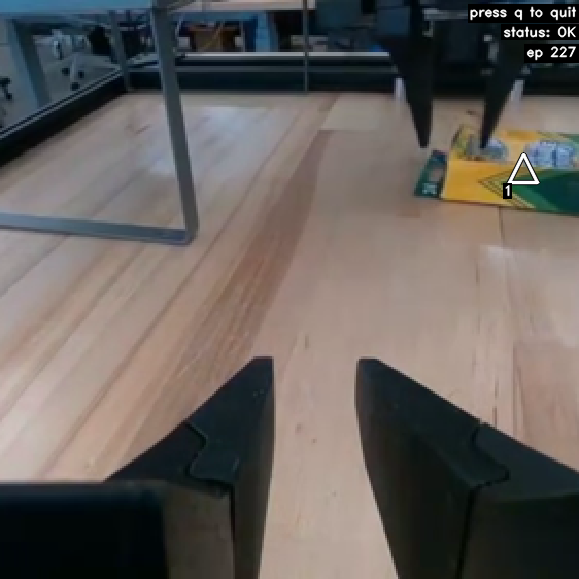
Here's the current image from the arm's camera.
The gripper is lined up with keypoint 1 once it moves 6 inches to the right and 1 inch up.
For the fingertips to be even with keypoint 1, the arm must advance 9 inches.
